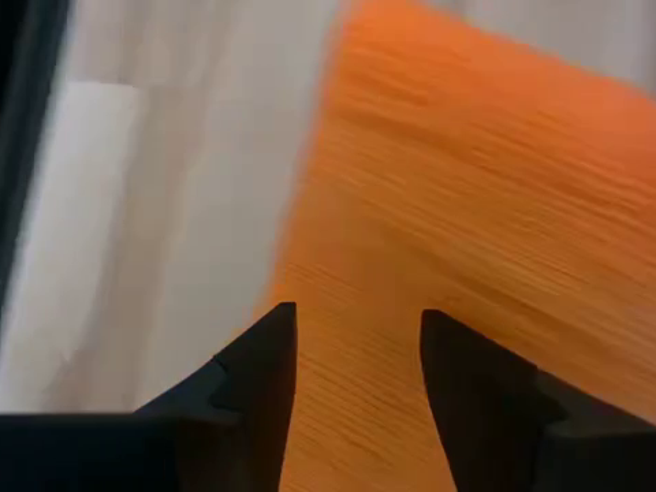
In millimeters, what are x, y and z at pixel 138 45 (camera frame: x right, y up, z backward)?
(-67, 71, -155)

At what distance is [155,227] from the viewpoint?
146 mm

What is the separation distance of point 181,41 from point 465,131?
10.1 cm

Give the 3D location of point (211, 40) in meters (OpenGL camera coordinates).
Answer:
(-0.040, 0.070, -0.150)

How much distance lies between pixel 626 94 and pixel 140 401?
0.171 metres

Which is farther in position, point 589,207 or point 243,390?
point 589,207

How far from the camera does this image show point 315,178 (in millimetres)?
137

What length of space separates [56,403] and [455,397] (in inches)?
5.20

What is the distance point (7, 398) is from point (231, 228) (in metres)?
0.098

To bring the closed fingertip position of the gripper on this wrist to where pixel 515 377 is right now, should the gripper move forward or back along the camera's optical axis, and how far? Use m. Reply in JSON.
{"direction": "back", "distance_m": 0.039}

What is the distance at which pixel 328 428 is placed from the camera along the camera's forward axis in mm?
126

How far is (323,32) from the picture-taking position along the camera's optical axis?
14.3cm

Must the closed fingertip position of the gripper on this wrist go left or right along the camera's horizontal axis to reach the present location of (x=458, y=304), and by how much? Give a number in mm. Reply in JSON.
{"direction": "right", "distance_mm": 28}

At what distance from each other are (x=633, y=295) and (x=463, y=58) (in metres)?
0.081

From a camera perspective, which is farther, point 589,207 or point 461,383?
point 589,207

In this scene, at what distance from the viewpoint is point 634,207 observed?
117 millimetres

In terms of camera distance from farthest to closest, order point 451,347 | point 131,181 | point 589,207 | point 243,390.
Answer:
point 131,181
point 589,207
point 451,347
point 243,390

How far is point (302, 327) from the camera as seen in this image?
13.2 cm

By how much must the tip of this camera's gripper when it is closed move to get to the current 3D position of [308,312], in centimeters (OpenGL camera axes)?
(-1.5, -0.1, -2.3)

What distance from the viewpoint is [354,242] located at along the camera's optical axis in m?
0.132

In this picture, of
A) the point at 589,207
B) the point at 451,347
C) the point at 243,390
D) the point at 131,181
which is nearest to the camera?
the point at 243,390

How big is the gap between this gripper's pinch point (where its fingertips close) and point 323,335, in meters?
0.025

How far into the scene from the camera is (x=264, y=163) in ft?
0.464

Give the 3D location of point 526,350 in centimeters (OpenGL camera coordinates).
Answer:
(5.4, -2.8, -12.0)

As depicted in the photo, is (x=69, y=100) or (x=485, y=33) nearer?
(x=485, y=33)

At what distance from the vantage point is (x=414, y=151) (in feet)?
0.428

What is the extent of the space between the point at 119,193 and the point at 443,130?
108mm
